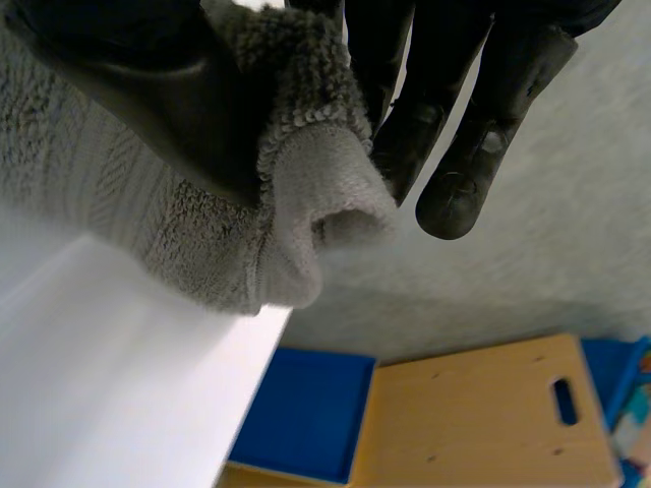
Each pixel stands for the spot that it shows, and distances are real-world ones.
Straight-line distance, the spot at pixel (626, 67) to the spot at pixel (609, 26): 6.7 centimetres.
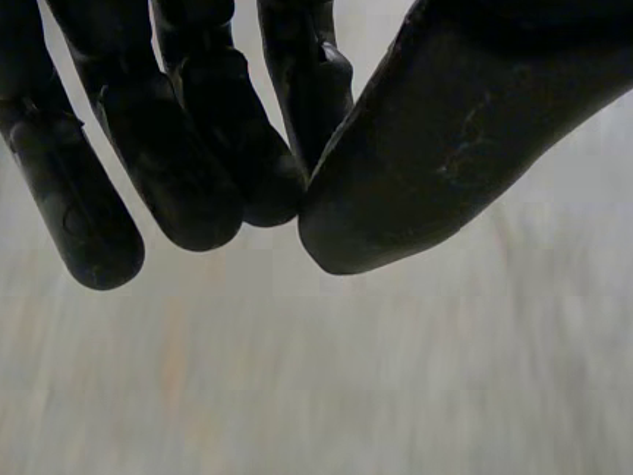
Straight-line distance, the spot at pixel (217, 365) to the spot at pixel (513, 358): 27.6 centimetres.
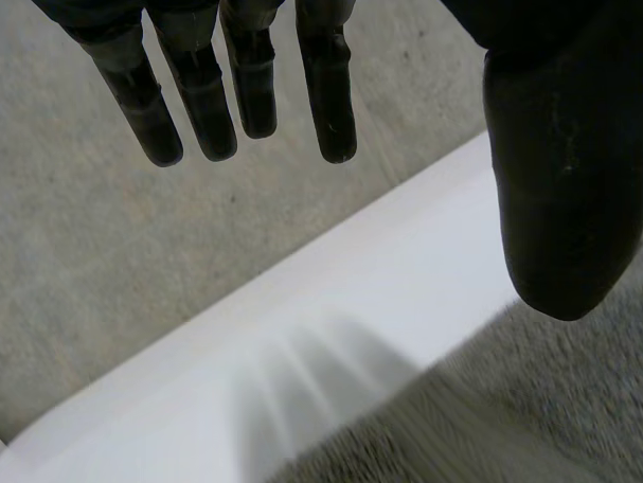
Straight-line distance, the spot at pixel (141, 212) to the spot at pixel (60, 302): 13.5 centimetres.
